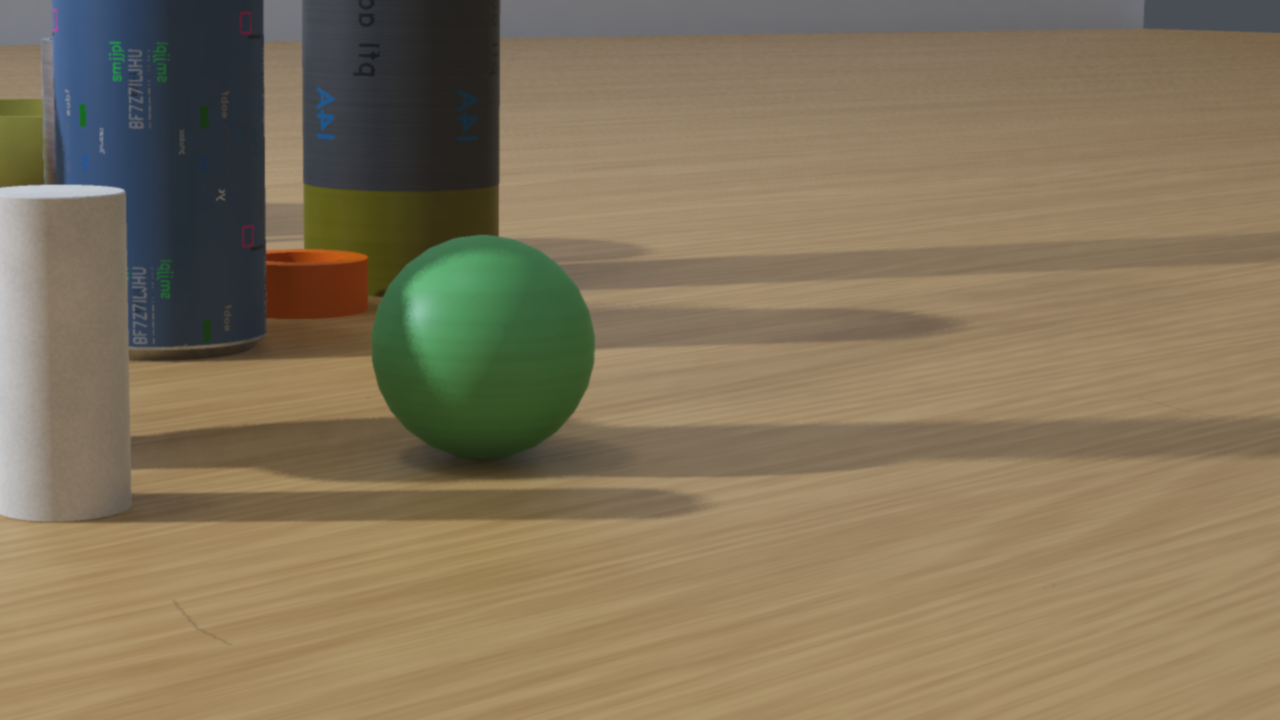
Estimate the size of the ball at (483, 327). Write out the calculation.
Actual size ≈ 5.6 cm
Opposite edges: (483, 235), (483, 458)
Size in the image = 458 - 235 = 223 px
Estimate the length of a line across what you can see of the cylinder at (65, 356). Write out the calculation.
Actual size ≈ 7.5 cm
Opposite edges: (65, 521), (66, 185)
Size in the image = sqrt((66 - 65)^2 + (521 - 185)^2) = 336 px
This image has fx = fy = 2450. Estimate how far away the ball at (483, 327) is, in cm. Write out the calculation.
Distance = focal length * actual size / size in the image = 2450 * 5.6 / 223 = 61.5 cm
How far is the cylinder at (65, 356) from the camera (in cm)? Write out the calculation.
Distance = focal length * actual size / size in the image = 2450 * 7.5 / 336 = 54.7 cm
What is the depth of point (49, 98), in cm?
96.7
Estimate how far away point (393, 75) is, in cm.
91.2
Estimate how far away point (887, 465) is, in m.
0.625
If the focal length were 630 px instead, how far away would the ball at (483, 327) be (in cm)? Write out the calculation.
Distance = focal length * actual size / size in the image = 630 * 5.6 / 223 = 15.8 cm
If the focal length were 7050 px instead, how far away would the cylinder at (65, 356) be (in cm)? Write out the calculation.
Distance = focal length * actual size / size in the image = 7050 * 7.5 / 336 = 157.4 cm
